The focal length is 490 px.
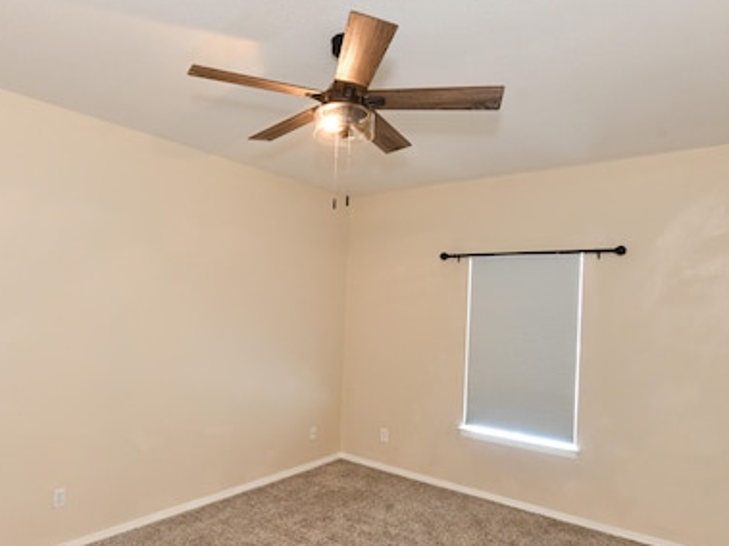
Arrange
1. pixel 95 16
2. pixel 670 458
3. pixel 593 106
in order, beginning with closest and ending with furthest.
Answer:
pixel 95 16 → pixel 593 106 → pixel 670 458

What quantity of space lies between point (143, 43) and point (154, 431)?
2297mm

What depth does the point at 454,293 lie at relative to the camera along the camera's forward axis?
4120 mm

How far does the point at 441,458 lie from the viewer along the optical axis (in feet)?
13.3

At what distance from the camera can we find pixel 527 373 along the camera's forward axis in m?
3.75

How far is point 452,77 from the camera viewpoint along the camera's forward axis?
92.8 inches

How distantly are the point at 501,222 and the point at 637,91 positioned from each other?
5.00ft

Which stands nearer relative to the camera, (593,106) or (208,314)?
(593,106)

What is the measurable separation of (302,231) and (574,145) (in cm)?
214

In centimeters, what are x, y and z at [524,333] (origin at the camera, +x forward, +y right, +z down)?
(379, 117, 47)

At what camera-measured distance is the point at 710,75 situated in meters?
2.38

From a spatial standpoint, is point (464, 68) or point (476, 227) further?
point (476, 227)

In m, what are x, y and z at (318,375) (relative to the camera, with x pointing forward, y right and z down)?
(4.39, -0.44, 0.94)

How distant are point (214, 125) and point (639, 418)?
329 cm

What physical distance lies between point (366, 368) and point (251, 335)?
124 cm

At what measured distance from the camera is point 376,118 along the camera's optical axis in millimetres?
1944

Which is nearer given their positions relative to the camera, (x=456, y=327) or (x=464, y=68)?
(x=464, y=68)

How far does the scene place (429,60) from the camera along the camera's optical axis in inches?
86.6

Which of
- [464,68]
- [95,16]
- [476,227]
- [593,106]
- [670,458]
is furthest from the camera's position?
[476,227]

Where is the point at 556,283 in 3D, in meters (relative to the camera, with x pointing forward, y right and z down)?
(3.69, 1.36, 0.09)

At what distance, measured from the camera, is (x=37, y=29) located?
1967 mm

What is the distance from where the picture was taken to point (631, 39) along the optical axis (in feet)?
6.81

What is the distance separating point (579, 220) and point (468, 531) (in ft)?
7.43
